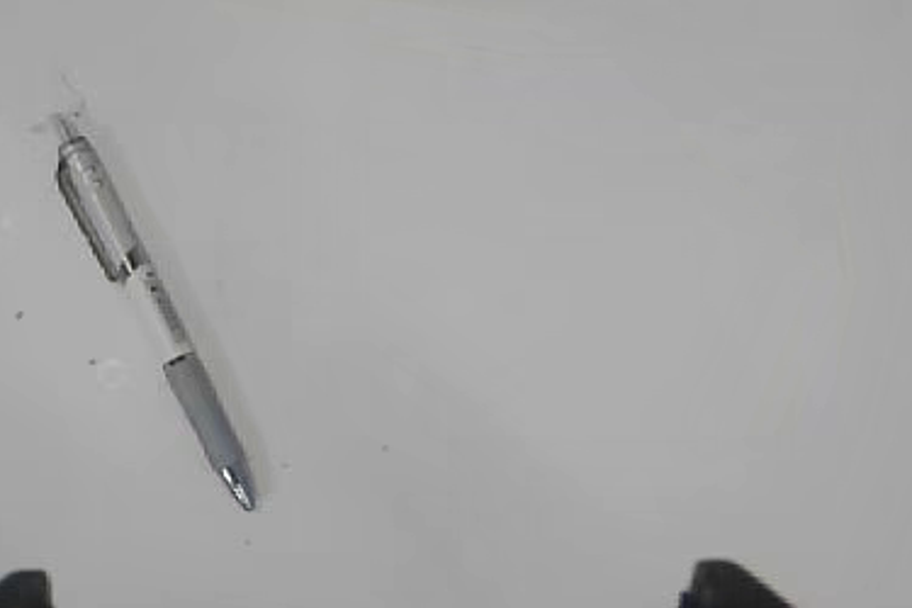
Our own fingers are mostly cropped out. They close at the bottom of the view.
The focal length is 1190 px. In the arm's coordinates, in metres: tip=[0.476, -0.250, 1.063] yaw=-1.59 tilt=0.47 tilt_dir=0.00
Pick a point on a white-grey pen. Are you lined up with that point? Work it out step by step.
White-grey pen: at (154, 312)
Where the gripper would land: (354, 464)
Offset right in the image ~ -0.067 m
Offset up in the image ~ 0.051 m
Image right, in the arm's axes = (cos(yaw), sin(yaw)) = (cos(-1.59), sin(-1.59)) = (-0.019, -1.000)
Image up, in the arm's axes = (-sin(yaw), cos(yaw)) = (1.000, -0.019)
Move = offset right * image right + offset up * image up = -0.067 * (-0.019, -1.000) + 0.051 * (1.000, -0.019) = (0.052, 0.066) m
New position = tip + move = (0.476, -0.250) + (0.052, 0.066) = (0.528, -0.184) m
Distance to move = sqrt(0.052**2 + 0.066**2) = 0.084 m
Lined up (within 0.02 m)? 0.084 >= 0.02, so no
